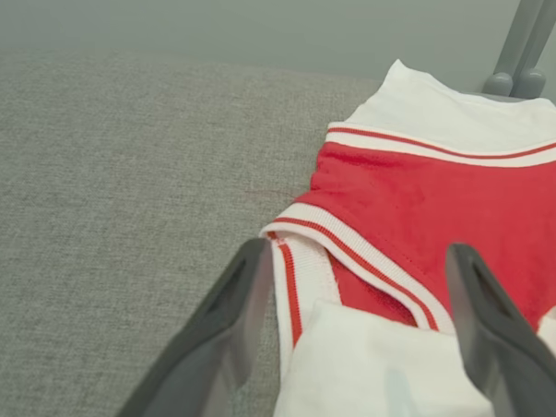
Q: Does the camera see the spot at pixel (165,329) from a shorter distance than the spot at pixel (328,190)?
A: Yes.
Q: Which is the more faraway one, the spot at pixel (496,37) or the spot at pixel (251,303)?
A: The spot at pixel (496,37).
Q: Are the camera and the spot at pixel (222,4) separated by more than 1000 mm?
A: No.
